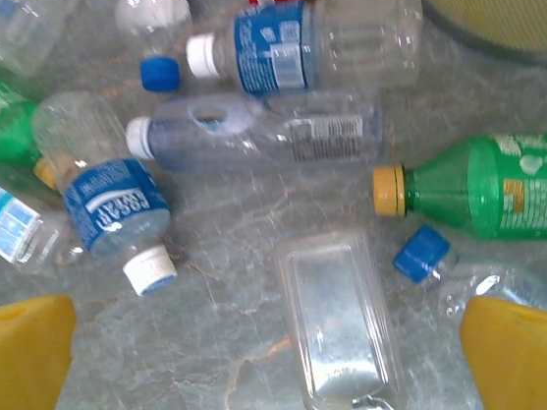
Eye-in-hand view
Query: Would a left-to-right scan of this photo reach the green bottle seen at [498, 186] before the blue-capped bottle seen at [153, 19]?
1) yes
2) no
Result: 2
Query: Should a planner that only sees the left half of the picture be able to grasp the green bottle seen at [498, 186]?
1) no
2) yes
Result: 1
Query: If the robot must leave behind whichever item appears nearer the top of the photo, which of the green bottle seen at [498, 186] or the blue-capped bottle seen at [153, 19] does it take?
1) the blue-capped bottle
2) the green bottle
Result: 2
